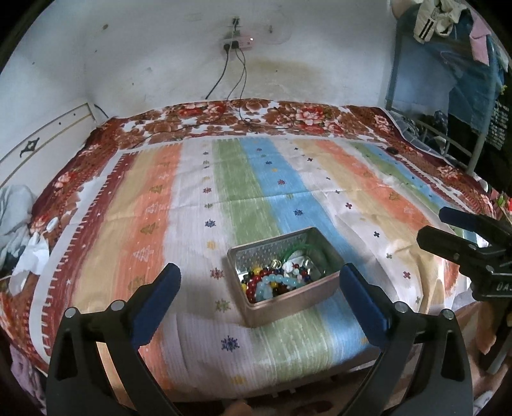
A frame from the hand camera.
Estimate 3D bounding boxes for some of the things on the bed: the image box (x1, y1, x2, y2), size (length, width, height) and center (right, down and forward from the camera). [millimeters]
1. metal rectangular tray: [226, 227, 344, 327], [153, 105, 64], [41, 94, 260] mm

